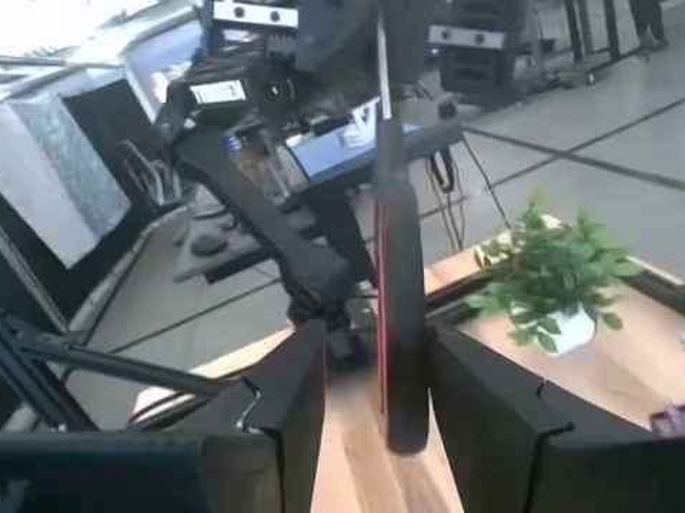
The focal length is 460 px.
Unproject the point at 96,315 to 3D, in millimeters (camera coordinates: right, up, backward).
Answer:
(-1976, -475, -3670)

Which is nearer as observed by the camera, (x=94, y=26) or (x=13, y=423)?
(x=13, y=423)

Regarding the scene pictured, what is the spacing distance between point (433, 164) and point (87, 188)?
3.79 metres

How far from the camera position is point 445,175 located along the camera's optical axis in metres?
1.41

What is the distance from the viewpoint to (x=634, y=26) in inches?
162.75

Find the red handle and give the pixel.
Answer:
[388,271]

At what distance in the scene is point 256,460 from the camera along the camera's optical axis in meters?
0.05

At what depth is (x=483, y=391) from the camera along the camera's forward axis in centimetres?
7.5

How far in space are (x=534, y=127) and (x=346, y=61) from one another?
153.23 inches

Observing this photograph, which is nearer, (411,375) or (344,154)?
(411,375)

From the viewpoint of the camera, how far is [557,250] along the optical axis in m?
0.47

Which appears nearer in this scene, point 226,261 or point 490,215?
point 226,261

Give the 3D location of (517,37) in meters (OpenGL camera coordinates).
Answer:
(0.105, 0.132, -0.281)

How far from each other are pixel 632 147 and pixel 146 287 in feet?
12.26

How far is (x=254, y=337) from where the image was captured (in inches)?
101.14

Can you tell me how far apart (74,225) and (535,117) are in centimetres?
395.7

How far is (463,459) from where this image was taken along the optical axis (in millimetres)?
85

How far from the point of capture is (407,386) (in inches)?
4.08
